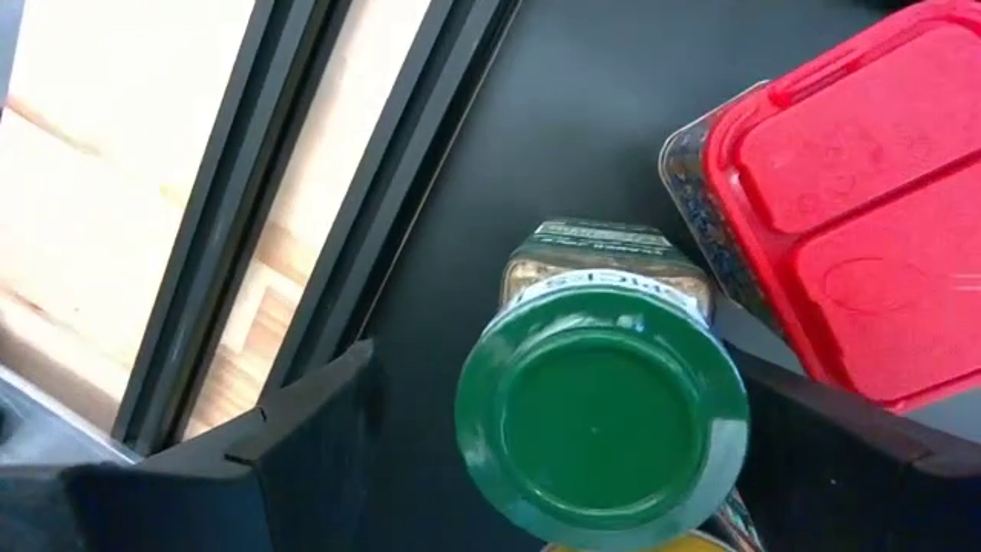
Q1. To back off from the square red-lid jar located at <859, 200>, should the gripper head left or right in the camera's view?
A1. left

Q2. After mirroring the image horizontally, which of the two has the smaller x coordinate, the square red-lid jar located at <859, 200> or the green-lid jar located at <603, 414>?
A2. the square red-lid jar

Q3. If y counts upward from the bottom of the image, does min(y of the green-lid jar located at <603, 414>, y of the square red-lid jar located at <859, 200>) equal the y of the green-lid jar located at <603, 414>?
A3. yes

